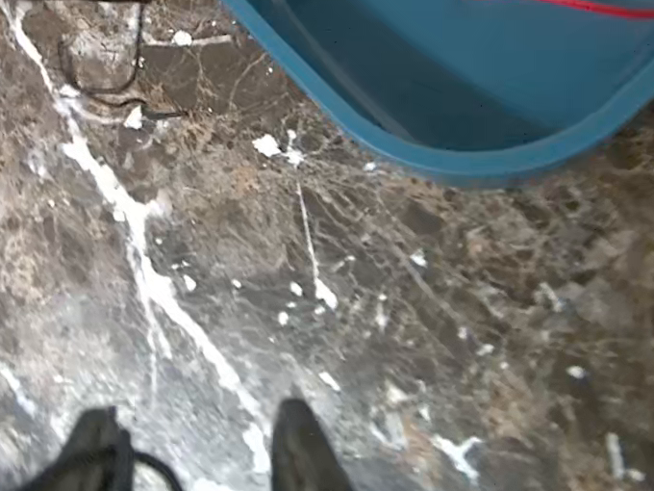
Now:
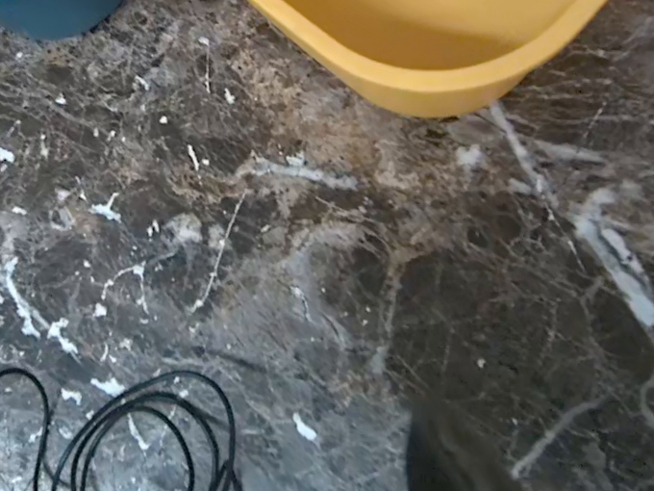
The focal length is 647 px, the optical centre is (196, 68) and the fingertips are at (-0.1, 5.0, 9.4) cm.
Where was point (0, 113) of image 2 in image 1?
[329, 233]
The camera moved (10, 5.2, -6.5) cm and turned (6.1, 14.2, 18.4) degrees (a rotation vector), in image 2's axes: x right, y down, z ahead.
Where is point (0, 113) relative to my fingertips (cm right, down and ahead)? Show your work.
In image 1: (329, 233)
Lens distortion: small
With the camera's turn undone = (329, 233) rotated by (-6.1, -14.2, -18.4) degrees = (227, 276)
Shift in x = 227 - 0 = 227 px
Pixels from centre = 227 - 196 = 31 px
Depth = (focal length * move right - pixels from centre * move ahead) / shift = (647 * 10 - 31 * (-6.5)) / 227 = (6470 - (-201.5)) / 227 = 6671.5 / 227 = 29.4 cm
Right of the camera = (x - centre x) * depth / focal length = (0 - 196) * 29.4 / 647 = -8.9 cm
Down from the camera = (y - centre y) * depth / focal length = (113 - 68) * 29.4 / 647 = 2.0 cm
Offset = (right, down, depth) - fingertips = (-8.9, 2.0, 29.4) - (-0.1, 5.0, 9.4) = (-8.8, -3.0, 20.0) cm
Would the fingertips close on that exact spot? no
